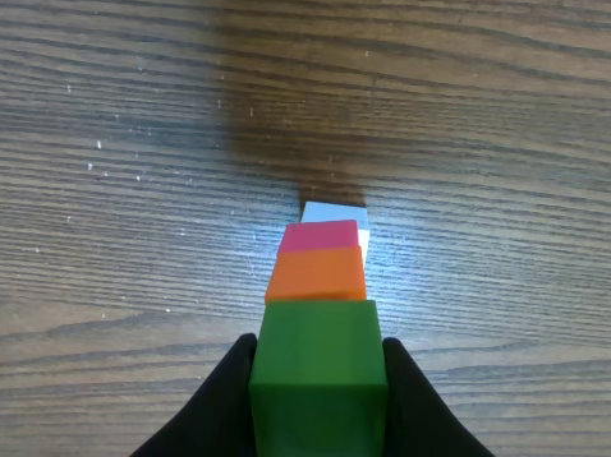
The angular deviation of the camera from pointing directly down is 21 deg.
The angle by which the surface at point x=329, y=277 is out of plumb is 3 deg.
